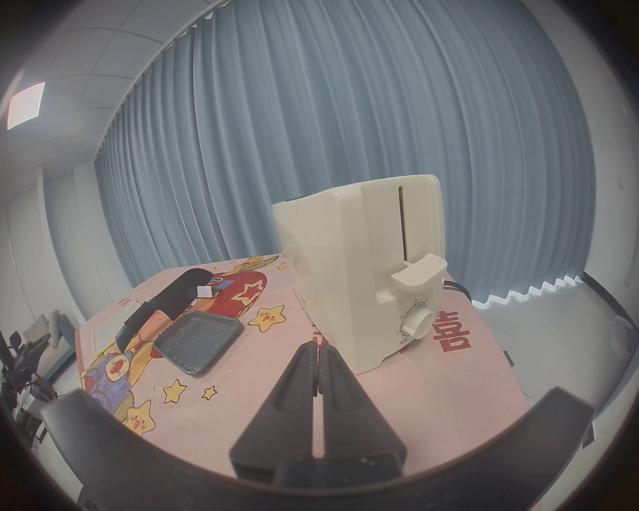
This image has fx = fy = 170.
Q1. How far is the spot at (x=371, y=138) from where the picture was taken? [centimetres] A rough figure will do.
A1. 74

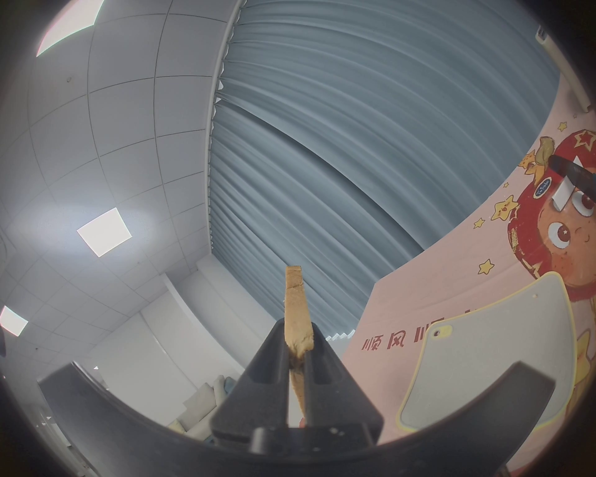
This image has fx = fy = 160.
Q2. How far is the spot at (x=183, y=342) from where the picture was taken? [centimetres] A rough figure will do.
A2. 245

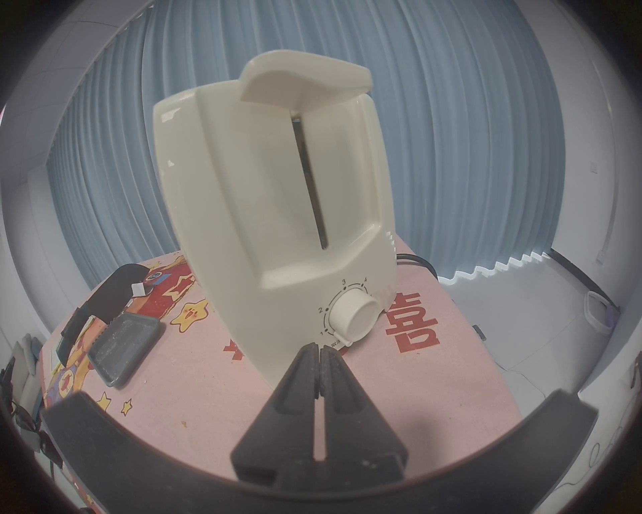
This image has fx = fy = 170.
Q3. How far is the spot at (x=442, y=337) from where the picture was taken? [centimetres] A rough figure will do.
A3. 10

